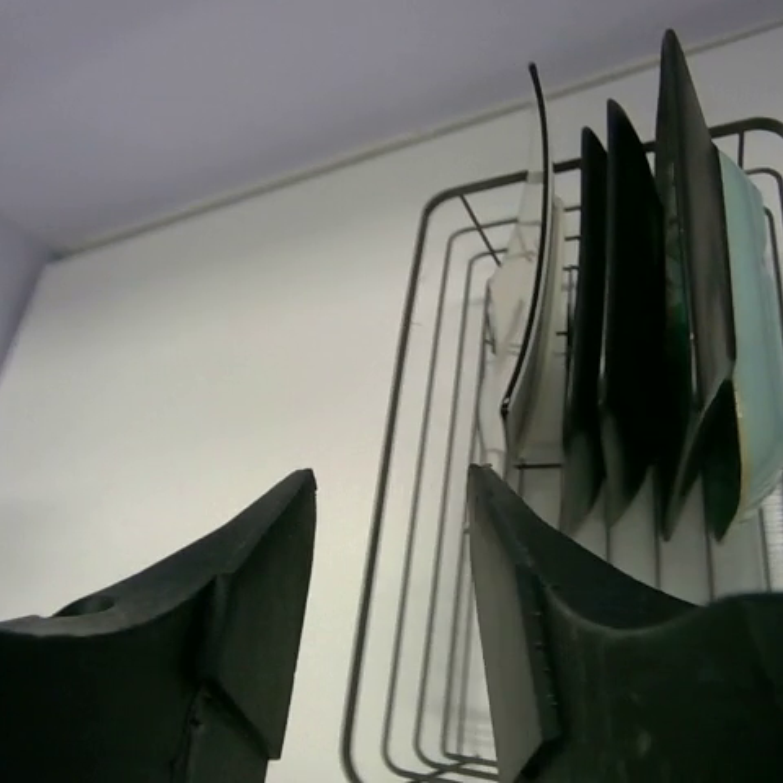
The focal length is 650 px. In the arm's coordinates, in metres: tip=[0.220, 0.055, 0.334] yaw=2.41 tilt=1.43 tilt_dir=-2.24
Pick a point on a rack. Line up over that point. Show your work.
Rack: pixel (416, 725)
Going straight down, the gripper lands at: (629, 663)
Error right in the image: about -0.142 m
Error up in the image: about -0.028 m
Image right, in the arm's axes = (cos(yaw), sin(yaw)) = (cos(2.41), sin(2.41)) = (-0.744, 0.668)
Image up, in the arm's axes = (-sin(yaw), cos(yaw)) = (-0.668, -0.744)
Move = error right * image right + error up * image up = -0.142 * (-0.744, 0.668) + (-0.028) * (-0.668, -0.744) = (0.124, -0.074) m
New position = tip + move = (0.220, 0.055) + (0.124, -0.074) = (0.344, -0.019) m
Length of the move = sqrt(0.124^2 + (-0.074)^2) = 0.144 m
Already lined up (within 0.02 m)? 0.144 >= 0.02, so no
